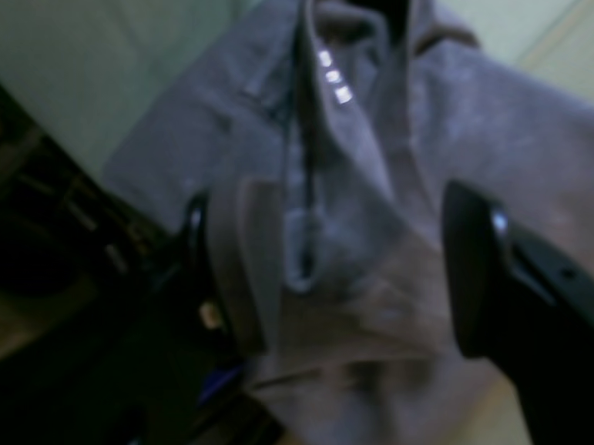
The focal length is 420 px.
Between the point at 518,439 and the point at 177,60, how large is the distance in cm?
28.0

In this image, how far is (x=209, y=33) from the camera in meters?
0.265

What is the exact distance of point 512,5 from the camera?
0.233m

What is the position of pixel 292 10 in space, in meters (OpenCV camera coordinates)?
(-0.001, -0.105, 0.216)

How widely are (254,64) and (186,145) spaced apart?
5.2 cm

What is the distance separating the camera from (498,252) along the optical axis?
0.078 m

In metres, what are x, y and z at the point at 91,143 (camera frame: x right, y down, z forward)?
(-0.115, -0.044, 0.263)

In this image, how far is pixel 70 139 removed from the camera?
26.5 cm

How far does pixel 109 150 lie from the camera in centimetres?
26.0

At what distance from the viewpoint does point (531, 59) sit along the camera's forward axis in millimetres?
225

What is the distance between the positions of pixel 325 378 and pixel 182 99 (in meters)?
0.154

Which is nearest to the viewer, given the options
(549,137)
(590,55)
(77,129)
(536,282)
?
(536,282)

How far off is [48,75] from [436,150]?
0.235 metres

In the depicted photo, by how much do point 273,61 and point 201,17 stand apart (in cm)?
8.4

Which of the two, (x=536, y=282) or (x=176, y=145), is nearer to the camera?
(x=536, y=282)

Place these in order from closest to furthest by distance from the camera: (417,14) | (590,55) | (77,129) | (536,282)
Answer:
(536,282) < (417,14) < (590,55) < (77,129)

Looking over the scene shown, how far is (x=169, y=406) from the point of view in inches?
3.14

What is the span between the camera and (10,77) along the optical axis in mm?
278

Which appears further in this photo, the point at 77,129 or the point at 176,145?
the point at 77,129

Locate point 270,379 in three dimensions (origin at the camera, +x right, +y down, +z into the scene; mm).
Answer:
(-9, 60, 162)

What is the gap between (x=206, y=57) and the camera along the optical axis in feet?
0.757

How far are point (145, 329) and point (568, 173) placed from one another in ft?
0.490

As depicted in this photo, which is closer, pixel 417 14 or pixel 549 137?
pixel 549 137
